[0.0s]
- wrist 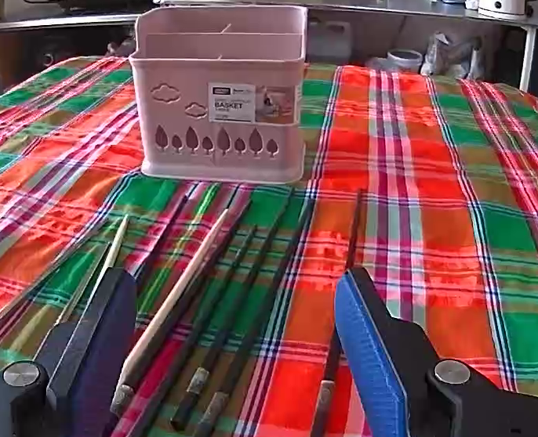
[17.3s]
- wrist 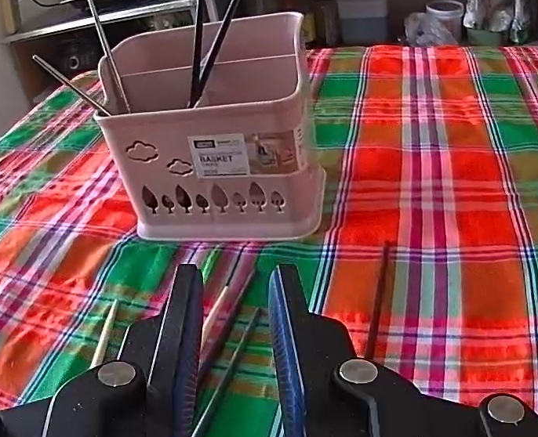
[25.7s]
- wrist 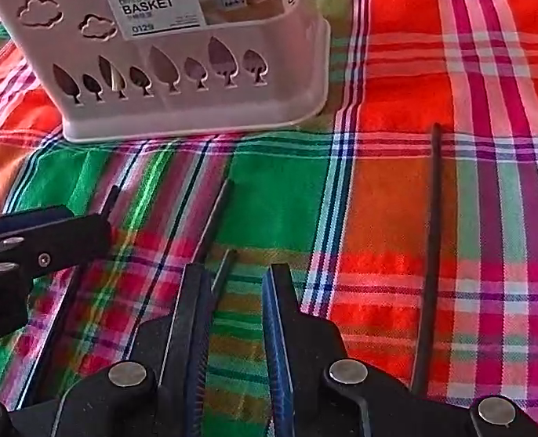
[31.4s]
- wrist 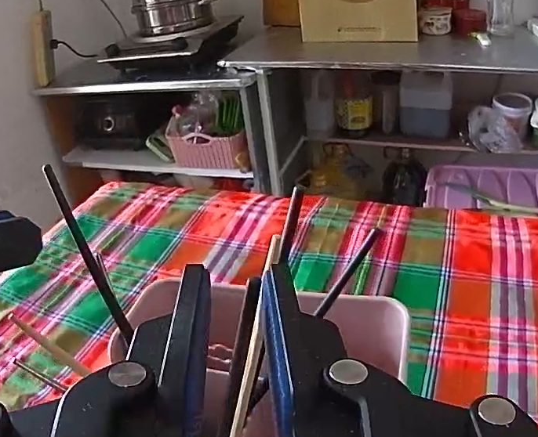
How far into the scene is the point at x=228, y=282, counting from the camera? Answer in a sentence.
The point at x=228, y=282 lies at roughly 48.5 centimeters from the camera.
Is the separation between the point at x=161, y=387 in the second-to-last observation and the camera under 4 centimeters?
No
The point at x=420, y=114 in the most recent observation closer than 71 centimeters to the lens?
No
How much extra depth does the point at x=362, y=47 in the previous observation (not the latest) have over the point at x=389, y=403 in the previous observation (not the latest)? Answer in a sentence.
Behind the point at x=389, y=403 in the previous observation (not the latest), at a greater camera distance, sits the point at x=362, y=47 in the previous observation (not the latest), by 16.5 centimeters.
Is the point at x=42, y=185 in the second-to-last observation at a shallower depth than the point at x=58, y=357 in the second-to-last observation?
No
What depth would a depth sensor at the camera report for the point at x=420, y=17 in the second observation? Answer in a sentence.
The point at x=420, y=17 in the second observation lies at roughly 140.3 centimeters from the camera.
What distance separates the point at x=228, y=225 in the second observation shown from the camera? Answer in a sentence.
The camera sees the point at x=228, y=225 in the second observation shown at a depth of 35.9 centimeters.
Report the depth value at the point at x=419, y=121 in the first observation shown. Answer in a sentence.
Seen from the camera, the point at x=419, y=121 in the first observation shown lies at a depth of 54.7 centimeters.
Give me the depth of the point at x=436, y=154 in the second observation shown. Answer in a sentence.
Seen from the camera, the point at x=436, y=154 in the second observation shown lies at a depth of 40.3 centimeters.
